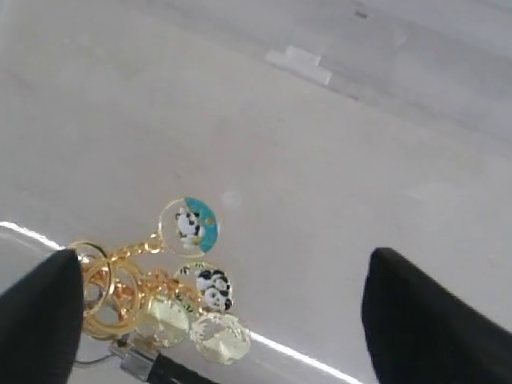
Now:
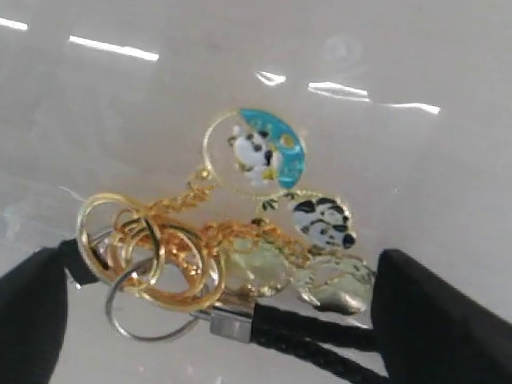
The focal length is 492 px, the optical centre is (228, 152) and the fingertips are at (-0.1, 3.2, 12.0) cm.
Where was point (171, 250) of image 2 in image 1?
[117, 290]
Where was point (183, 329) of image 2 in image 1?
[101, 360]
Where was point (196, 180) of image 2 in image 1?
[148, 239]
